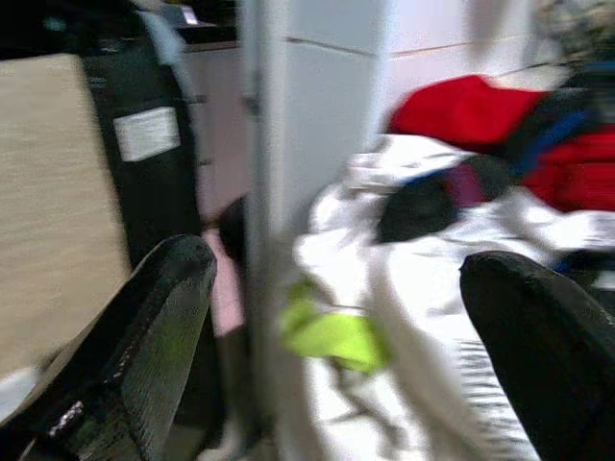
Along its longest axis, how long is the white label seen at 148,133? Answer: Approx. 0.070 m.
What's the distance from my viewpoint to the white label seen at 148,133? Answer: Approx. 0.435 m.
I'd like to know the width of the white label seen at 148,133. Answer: Approx. 0.049 m.
